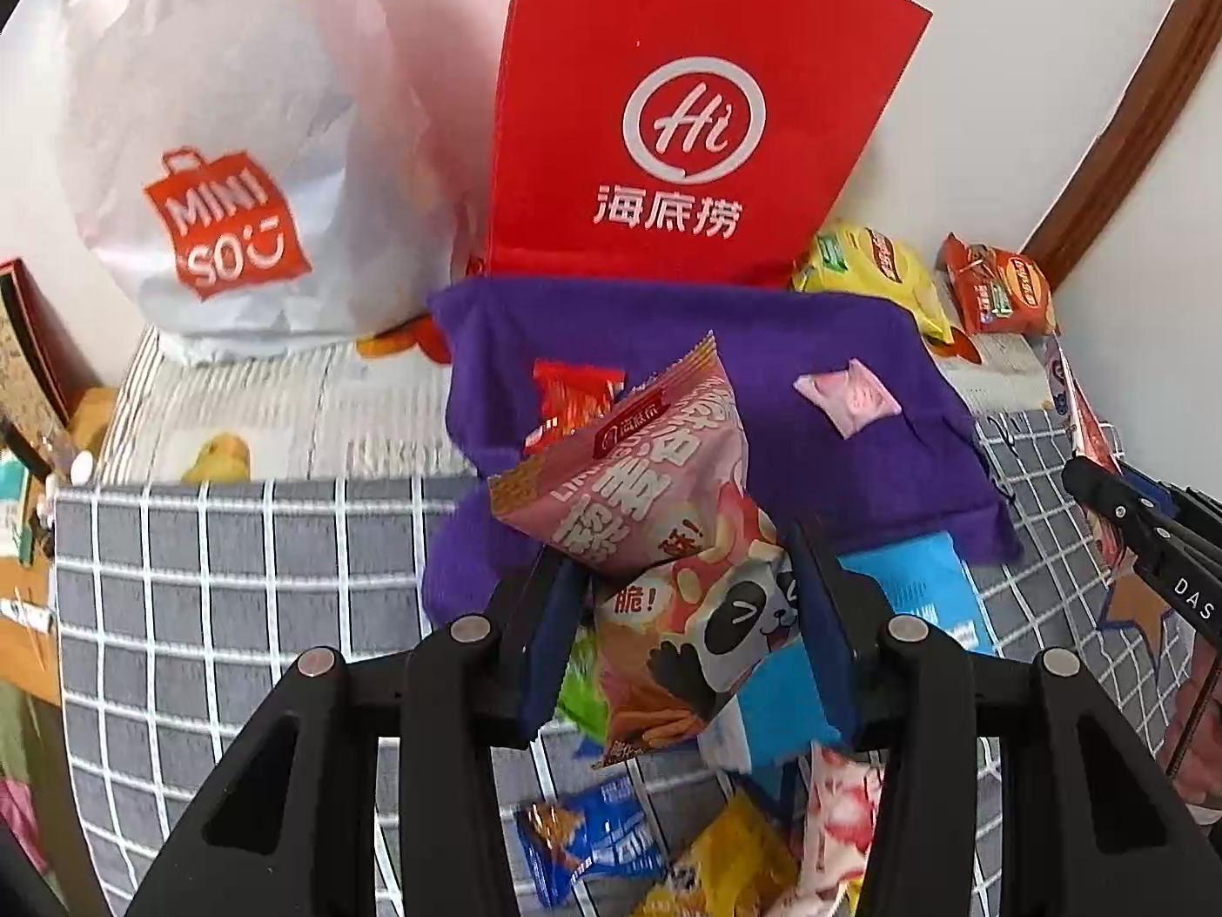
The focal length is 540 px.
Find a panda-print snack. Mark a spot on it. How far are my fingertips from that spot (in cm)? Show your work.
Where the fingertips would meet: at (686, 530), depth ≈ 13.1 cm
Panda-print snack: at (621, 495), depth ≈ 9.3 cm
Forward = object depth − fingertip depth = 9.3 − 13.1 = -3.8 cm
Right of the fingertips ≈ -1.2 cm
Down from the fingertips ≈ -1.6 cm
Total distance = √(forward² + right² + down²) = √((-3.8)² + (-1.2)² + (-1.6)²) = 4.3 cm
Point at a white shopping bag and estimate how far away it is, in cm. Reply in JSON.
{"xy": [249, 177], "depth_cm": 18.2}
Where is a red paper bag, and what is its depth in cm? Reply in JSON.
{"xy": [698, 82], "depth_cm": 26.8}
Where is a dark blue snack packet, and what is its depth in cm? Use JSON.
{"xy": [592, 832], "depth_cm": 17.3}
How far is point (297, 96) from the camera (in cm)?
16.4
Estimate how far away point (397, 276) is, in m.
0.29
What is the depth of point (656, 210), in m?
0.34
